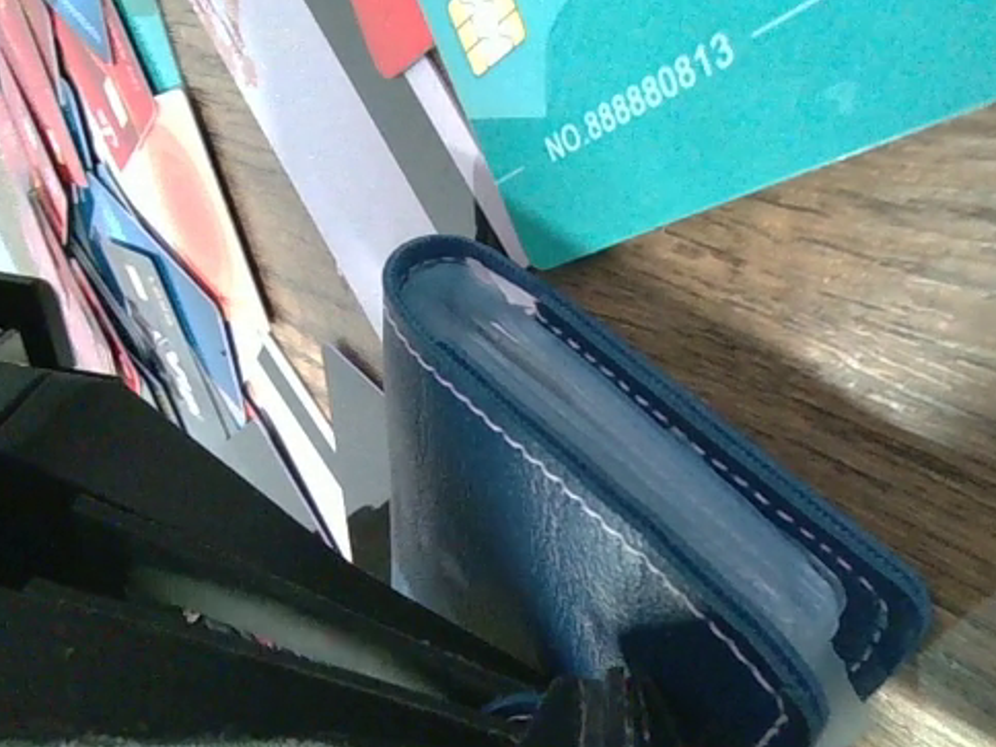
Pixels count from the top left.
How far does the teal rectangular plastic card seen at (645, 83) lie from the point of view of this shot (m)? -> 0.075m
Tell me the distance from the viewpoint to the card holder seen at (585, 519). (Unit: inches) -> 3.3in
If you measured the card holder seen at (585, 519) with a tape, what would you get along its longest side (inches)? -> 2.7in
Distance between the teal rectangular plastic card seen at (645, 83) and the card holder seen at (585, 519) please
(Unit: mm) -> 43mm
